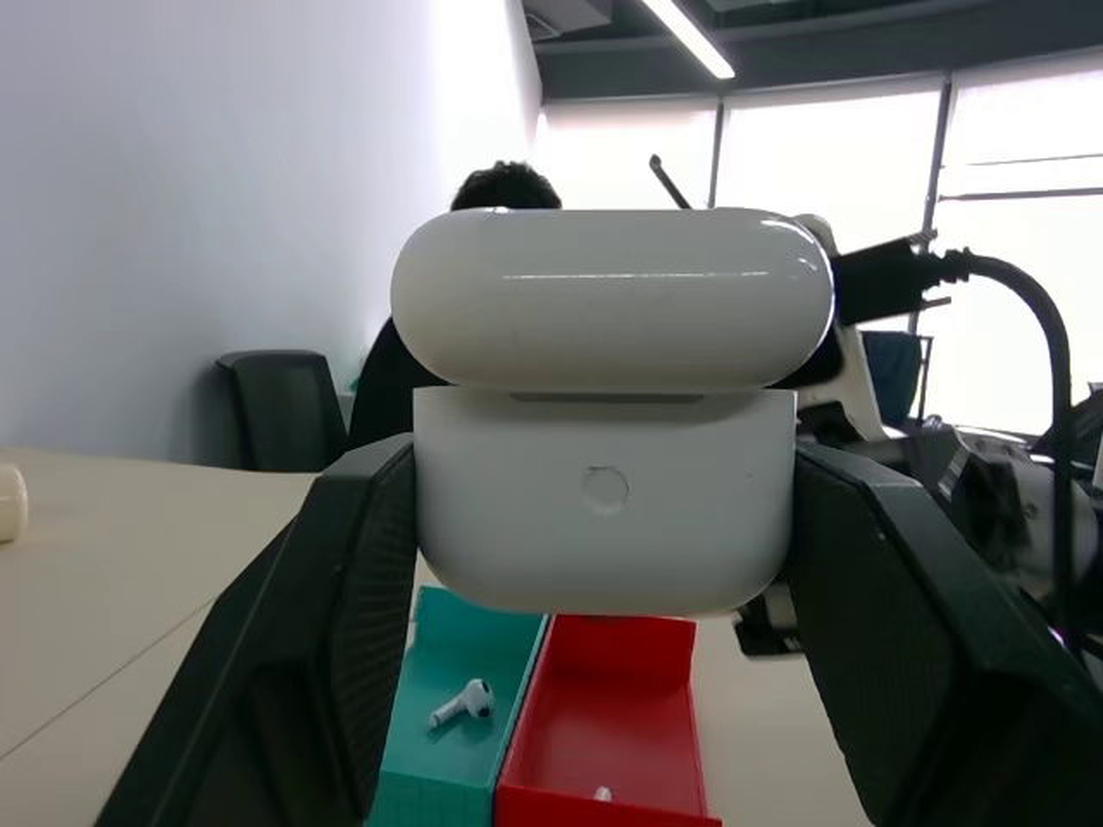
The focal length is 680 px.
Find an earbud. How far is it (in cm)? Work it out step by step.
Position in the image: (476, 698)
Opposite edges: (440, 706), (492, 696)
Span in pixels = sqrt((492 - 440)^2 + (706 - 696)^2) = 53 px
Physical span ≈ 2.5 cm
Distance = focal length * physical span / span in pixels = 680 * 2.5 / 53 = 32.1 cm
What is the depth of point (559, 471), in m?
0.09
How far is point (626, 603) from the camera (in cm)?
8.9
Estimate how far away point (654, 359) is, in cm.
8.0
